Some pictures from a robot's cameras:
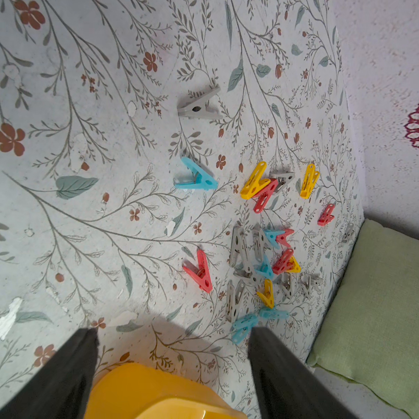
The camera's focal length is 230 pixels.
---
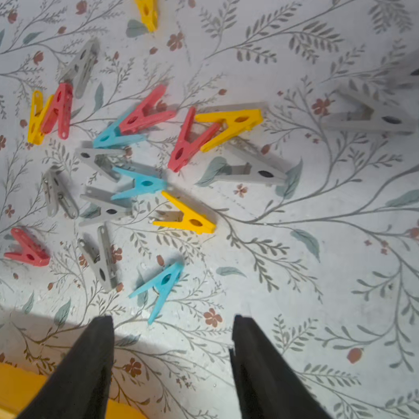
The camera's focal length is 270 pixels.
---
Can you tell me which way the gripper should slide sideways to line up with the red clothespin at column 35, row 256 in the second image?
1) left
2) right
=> 1)
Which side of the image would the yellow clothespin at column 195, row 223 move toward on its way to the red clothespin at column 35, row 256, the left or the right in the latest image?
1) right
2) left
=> 2)
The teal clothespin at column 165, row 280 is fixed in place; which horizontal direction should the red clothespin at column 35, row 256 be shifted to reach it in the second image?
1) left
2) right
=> 2)
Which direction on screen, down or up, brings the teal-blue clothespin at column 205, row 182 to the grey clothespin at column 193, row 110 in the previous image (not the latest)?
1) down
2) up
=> 2)
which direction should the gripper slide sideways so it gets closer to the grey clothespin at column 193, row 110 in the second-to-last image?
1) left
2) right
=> 2)
